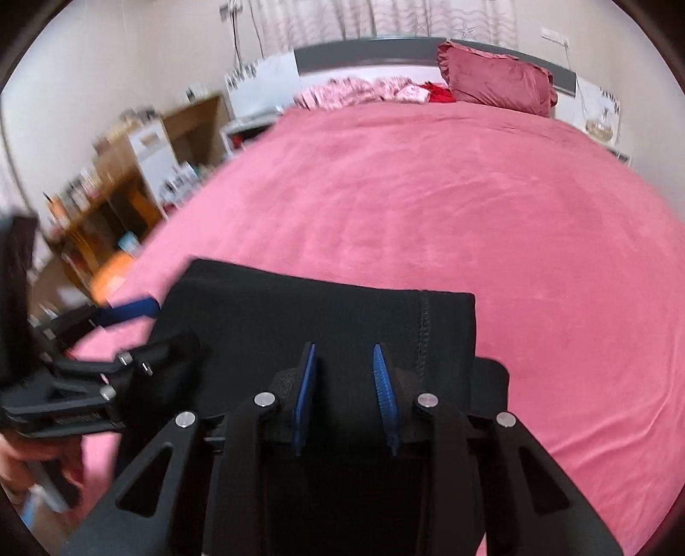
### What's the range from the camera to the pants near (299, 308)?
The camera is 18.0 centimeters from the pants near (299, 308).

### What distance is there between the spot at pixel (464, 195) and the pants near (299, 308)?
About 32.3 centimeters apart.

### Who's closer to the camera, the spot at pixel (442, 272) or the spot at pixel (168, 281)?
The spot at pixel (442, 272), by the look of it.

### How far from the camera would you say the spot at pixel (461, 328) is?
About 14.3 centimeters.

### farther from camera: the spot at pixel (456, 314) or the spot at pixel (390, 199)?
The spot at pixel (390, 199), it's more distant.

### How far is the spot at pixel (464, 195) from where the picture was taken?
The camera is 35.9 centimeters from the spot at pixel (464, 195).

### Tell me how far into the scene the spot at pixel (217, 223) sits, measured from the camera.
The spot at pixel (217, 223) sits about 40.7 centimeters away.

